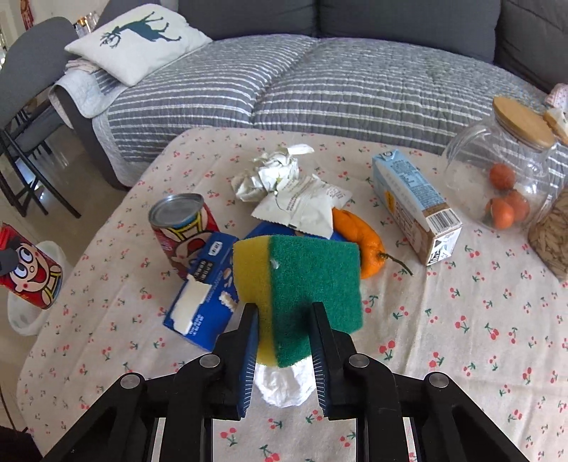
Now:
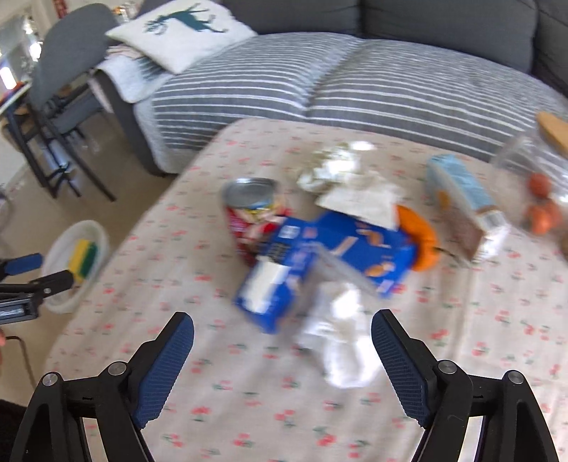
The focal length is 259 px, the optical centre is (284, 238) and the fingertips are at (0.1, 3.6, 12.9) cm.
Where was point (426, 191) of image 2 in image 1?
[373, 192]
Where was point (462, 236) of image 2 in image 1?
[411, 239]
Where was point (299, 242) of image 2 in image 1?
[225, 259]
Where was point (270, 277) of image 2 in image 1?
[199, 296]
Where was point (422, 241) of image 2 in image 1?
[365, 247]
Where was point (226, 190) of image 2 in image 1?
[152, 210]
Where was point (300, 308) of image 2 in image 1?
[232, 324]
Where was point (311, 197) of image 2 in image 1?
[250, 208]
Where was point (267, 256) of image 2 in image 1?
[193, 275]
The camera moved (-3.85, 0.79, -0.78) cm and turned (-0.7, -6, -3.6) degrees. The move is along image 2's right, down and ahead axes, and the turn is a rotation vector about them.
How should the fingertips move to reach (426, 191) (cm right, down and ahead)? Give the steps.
Match in image 1: (373, 192)
Lens distortion: too large to triangulate
Estimated depth ≈ 28.3 cm
Right of the camera ≈ 17.5 cm
Down from the camera ≈ -5.9 cm
From the fingertips = (right, down, depth) - fingertips = (17.5, -5.9, 28.3) - (0.1, 3.6, 12.9) = (17.4, -9.5, 15.4) cm
Would closing now pinch that exact spot? no
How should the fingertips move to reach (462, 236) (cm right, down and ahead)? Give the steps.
Match in image 1: (411, 239)
Lens distortion: too large to triangulate
Estimated depth ≈ 22.2 cm
Right of the camera ≈ 18.3 cm
Down from the camera ≈ -0.2 cm
From the fingertips = (right, down, depth) - fingertips = (18.3, -0.2, 22.2) - (0.1, 3.6, 12.9) = (18.2, -3.8, 9.3) cm
Would closing now pinch that exact spot? no
